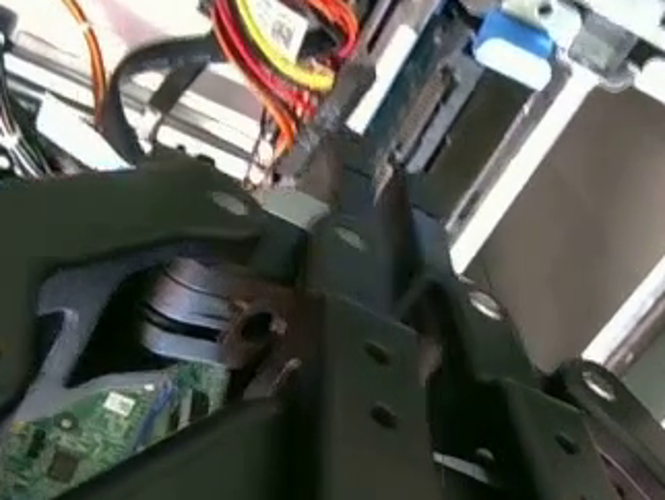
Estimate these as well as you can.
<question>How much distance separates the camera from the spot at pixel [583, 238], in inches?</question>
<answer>Close to 10.7 in.</answer>
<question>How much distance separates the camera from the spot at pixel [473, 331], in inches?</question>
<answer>Close to 4.7 in.</answer>
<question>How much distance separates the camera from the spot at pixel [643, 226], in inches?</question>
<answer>Close to 9.5 in.</answer>
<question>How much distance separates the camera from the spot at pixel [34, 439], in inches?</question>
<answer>Close to 16.2 in.</answer>
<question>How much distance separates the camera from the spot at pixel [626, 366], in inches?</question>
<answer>Close to 7.9 in.</answer>
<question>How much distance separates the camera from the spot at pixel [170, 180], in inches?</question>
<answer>Close to 4.4 in.</answer>
